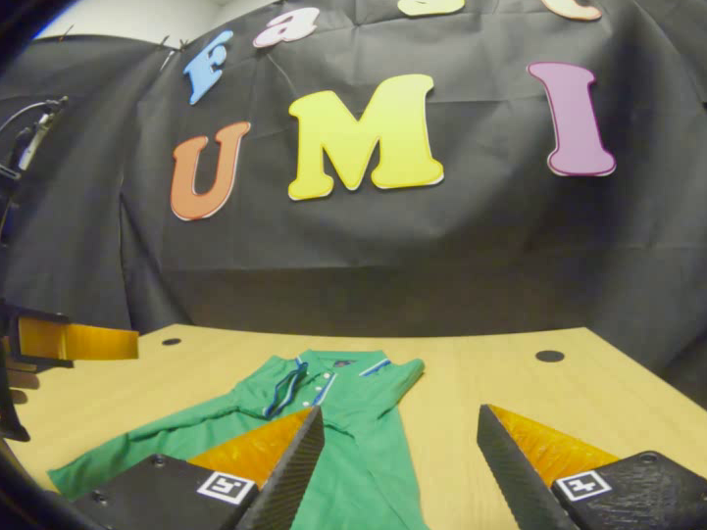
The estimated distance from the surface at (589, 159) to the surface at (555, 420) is 0.520 m.
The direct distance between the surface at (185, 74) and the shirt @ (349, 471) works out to 1.520 m.
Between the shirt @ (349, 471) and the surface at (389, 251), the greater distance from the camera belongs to the surface at (389, 251).
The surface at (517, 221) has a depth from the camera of 0.523 m.
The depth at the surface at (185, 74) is 0.940 m.
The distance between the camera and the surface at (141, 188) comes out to 0.881 m.
